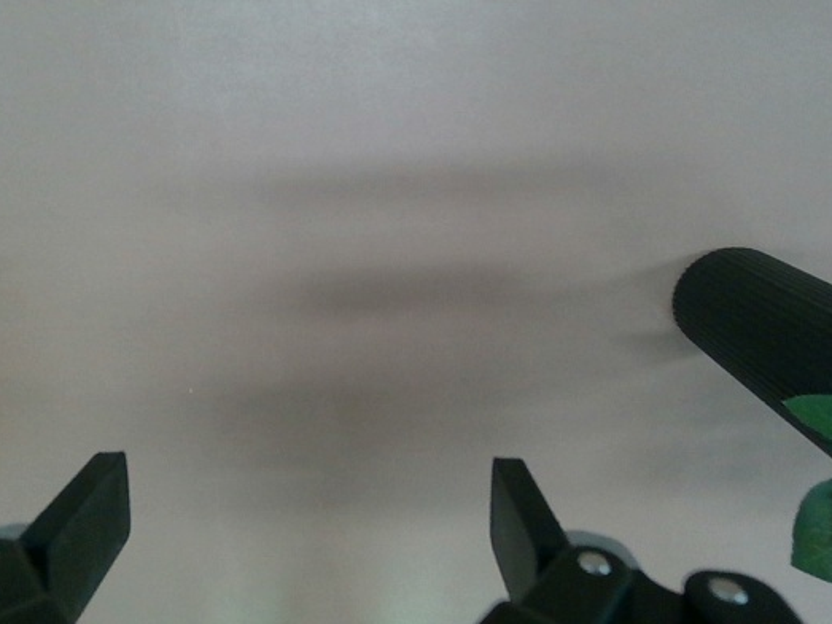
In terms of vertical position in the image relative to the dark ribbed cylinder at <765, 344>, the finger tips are further down.
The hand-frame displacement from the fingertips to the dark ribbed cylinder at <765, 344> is 286 mm to the right, 35 mm down and 237 mm forward.
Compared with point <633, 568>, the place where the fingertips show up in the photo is higher.
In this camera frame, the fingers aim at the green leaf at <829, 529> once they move down.
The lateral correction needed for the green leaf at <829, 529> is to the right.
